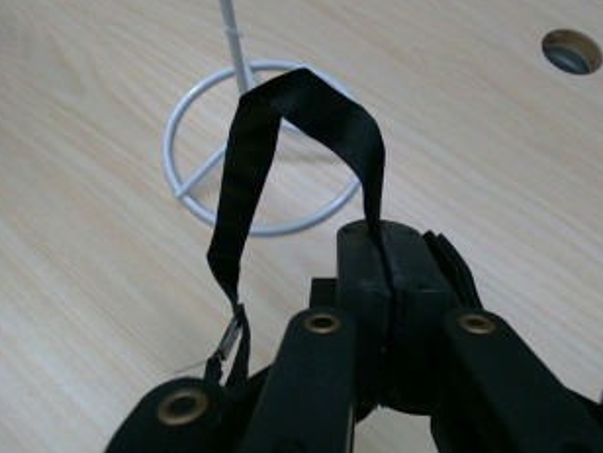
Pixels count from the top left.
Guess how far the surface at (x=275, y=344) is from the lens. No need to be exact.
Around 9 inches
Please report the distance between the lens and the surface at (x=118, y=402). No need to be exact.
Around 9 inches
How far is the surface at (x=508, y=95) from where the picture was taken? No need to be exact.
Around 12 inches
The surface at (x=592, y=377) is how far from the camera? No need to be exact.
Around 9 inches
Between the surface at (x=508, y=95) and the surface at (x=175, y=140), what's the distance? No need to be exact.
Around 9 inches
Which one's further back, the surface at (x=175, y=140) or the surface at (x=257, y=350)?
The surface at (x=175, y=140)
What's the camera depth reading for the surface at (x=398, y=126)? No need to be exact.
Around 12 inches
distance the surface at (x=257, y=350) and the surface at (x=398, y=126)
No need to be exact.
Around 7 inches
